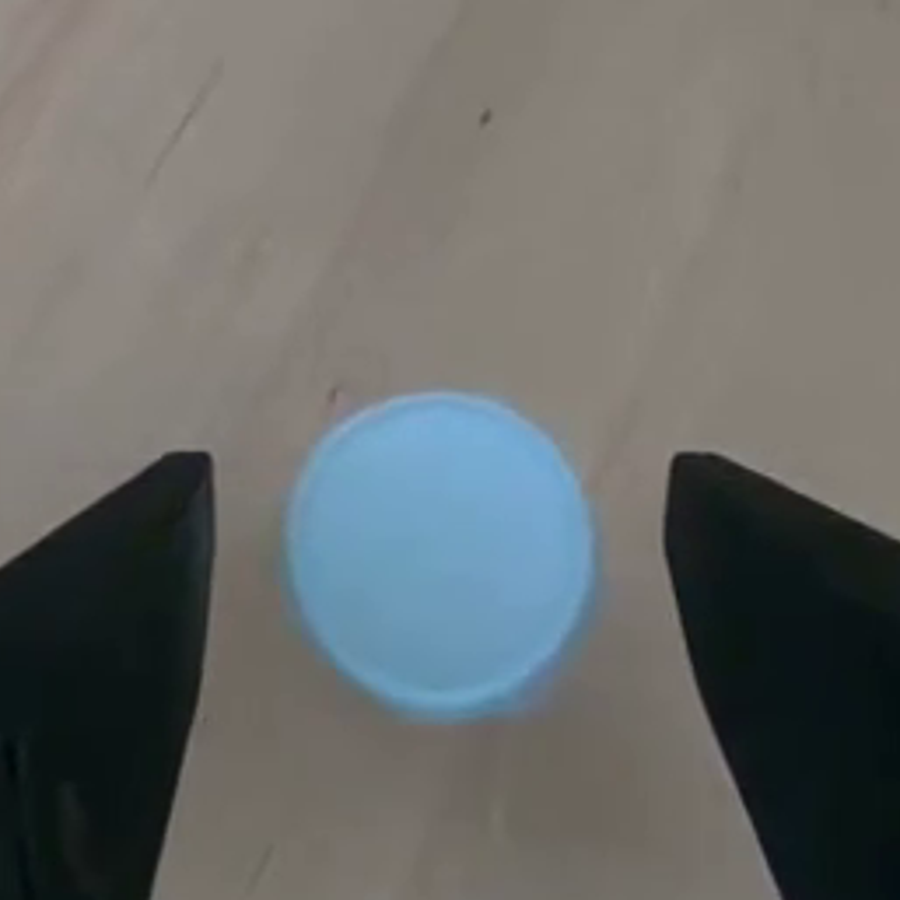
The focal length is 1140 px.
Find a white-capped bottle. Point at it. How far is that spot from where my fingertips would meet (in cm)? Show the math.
Where the fingertips would meet: pixel (450, 534), depth ≈ 10.9 cm
White-capped bottle: pixel (435, 551), depth ≈ 9.4 cm
Ahead = object depth - fingertip depth = 9.4 - 10.9 = -1.5 cm
Right of the fingertips ≈ -0.3 cm
Down from the fingertips ≈ -0.1 cm
Total distance = √(ahead² + right² + down²) = √((-1.5)² + (-0.3)² + (-0.1)²) = 1.5 cm
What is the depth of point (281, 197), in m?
0.165
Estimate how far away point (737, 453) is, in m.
0.163
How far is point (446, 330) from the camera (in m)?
0.163
